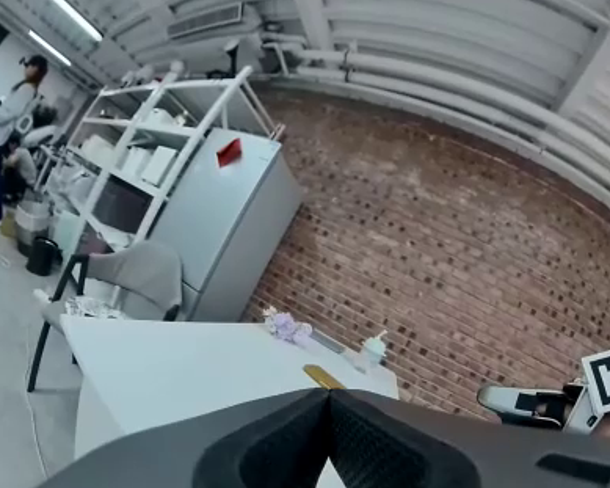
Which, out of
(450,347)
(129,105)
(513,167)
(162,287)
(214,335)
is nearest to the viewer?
(214,335)

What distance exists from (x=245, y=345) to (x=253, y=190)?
80.0cm

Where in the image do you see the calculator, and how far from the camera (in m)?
(317, 377), 0.608 m

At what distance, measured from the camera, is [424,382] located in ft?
3.934

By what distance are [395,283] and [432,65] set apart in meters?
1.783

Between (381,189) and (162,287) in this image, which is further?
(381,189)

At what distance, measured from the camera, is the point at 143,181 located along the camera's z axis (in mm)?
1499

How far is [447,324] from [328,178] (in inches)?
52.26

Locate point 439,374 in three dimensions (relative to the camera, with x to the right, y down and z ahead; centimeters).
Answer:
(82.5, 78.9, 118.6)

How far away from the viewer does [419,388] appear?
3.919 ft

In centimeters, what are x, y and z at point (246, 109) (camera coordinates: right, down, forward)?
(-43.5, -100.2, 166.1)

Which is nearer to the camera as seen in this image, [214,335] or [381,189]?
[214,335]

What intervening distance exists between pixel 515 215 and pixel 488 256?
391 millimetres

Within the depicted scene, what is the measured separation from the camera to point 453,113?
1464mm

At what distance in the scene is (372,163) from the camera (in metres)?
1.726

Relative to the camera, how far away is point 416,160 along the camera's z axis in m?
1.636

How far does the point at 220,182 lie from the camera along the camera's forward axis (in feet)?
4.103

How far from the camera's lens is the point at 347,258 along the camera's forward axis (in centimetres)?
157.3
